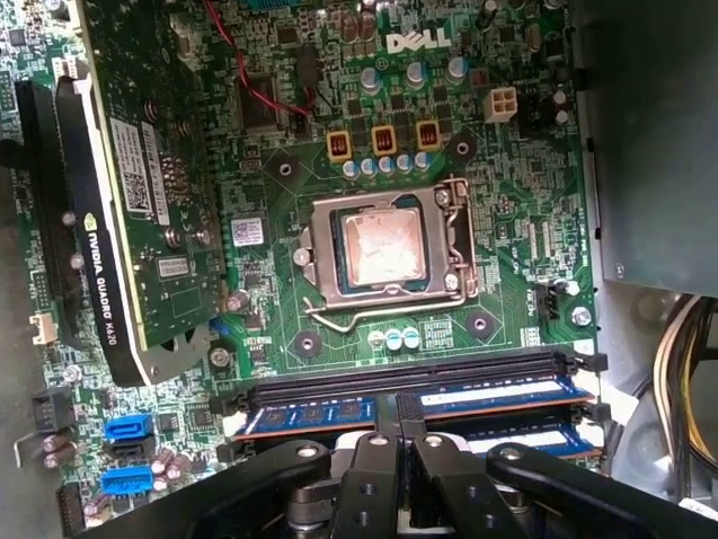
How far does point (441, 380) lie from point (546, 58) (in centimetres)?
14.2

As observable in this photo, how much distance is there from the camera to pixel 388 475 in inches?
3.81

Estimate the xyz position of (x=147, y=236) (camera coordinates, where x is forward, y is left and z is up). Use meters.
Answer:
(0.130, 0.062, 0.010)

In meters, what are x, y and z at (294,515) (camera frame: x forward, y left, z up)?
(0.102, 0.015, -0.057)

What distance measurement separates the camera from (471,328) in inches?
7.53

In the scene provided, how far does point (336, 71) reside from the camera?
18.7 centimetres

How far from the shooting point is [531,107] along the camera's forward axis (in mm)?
185

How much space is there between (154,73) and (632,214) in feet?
0.596

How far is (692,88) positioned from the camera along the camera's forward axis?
0.439ft

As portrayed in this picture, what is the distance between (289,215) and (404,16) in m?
0.096

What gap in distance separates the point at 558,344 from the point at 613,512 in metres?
0.115

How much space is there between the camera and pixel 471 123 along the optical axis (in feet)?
0.612

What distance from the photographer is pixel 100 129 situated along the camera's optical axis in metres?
0.118

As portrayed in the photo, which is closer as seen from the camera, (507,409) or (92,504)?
(507,409)

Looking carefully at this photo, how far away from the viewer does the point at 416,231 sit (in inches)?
7.31

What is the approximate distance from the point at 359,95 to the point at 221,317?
4.40 inches

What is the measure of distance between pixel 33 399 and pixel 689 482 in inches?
11.16

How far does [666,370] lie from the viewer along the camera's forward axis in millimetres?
190

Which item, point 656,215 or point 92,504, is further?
point 92,504

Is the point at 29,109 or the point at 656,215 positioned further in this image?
the point at 29,109

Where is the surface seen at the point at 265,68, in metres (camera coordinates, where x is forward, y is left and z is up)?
(0.187, 0.039, 0.084)
